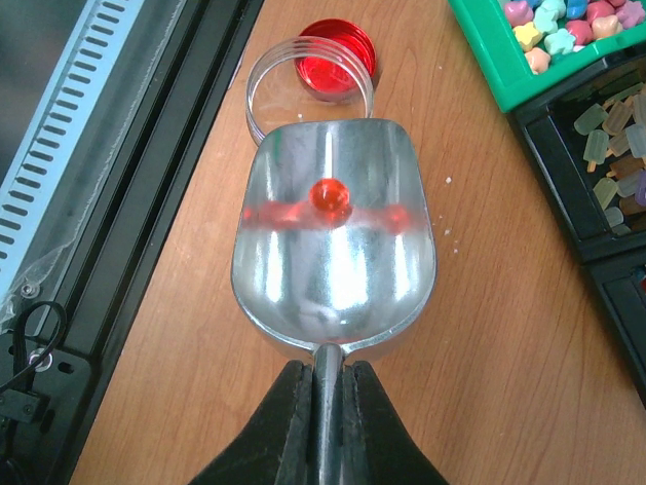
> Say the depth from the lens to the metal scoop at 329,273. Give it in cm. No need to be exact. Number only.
11
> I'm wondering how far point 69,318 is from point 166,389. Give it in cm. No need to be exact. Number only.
9
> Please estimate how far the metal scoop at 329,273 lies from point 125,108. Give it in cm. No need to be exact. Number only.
27
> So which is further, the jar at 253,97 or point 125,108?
point 125,108
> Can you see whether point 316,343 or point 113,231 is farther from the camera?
point 113,231
